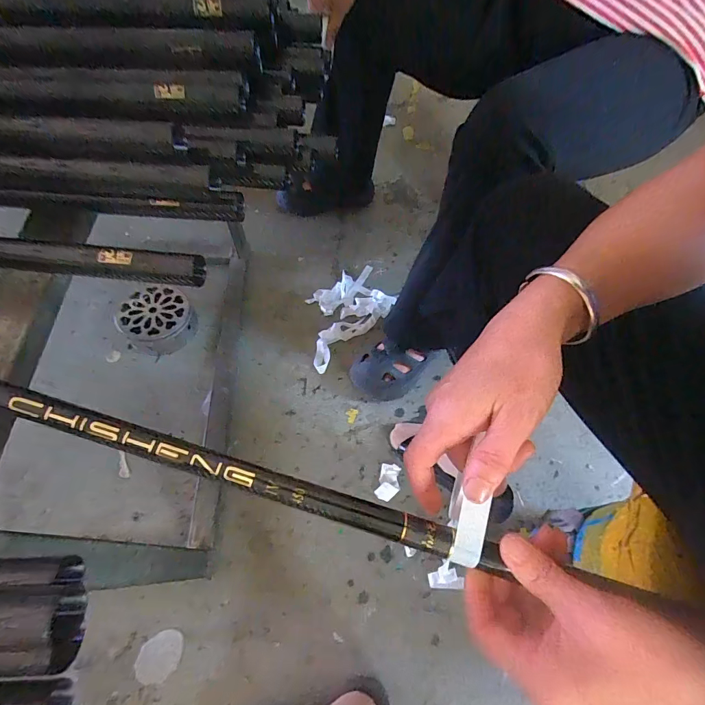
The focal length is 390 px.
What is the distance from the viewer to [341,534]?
0.659 m

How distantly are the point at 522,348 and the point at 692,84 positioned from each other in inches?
24.92

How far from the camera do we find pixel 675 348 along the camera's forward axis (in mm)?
369

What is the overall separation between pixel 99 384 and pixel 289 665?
1.979ft

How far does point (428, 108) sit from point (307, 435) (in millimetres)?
976

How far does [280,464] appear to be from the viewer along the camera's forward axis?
713 mm

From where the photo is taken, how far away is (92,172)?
0.247 m

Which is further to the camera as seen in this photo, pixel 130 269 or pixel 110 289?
pixel 110 289

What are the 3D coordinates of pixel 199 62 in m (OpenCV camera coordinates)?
(-0.106, -0.201, 0.270)

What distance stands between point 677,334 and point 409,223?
0.751 metres

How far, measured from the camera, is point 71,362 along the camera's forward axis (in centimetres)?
76.9

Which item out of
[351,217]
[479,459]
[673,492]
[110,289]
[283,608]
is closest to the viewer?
[479,459]

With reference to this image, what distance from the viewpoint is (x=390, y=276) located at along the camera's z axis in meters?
0.924

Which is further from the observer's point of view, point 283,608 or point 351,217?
point 351,217

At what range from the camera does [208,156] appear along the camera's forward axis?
0.880 feet

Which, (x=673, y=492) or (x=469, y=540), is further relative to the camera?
(x=673, y=492)

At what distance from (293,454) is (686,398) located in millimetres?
574

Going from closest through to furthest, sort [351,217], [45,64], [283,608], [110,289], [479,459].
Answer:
[479,459] → [45,64] → [283,608] → [110,289] → [351,217]

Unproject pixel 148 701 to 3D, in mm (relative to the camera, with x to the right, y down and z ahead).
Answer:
(-288, 493, 550)

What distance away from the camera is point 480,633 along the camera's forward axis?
221 millimetres

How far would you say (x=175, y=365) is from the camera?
0.799m

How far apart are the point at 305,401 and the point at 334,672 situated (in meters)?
0.430

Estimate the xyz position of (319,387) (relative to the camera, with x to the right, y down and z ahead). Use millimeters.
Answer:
(-67, 70, 790)
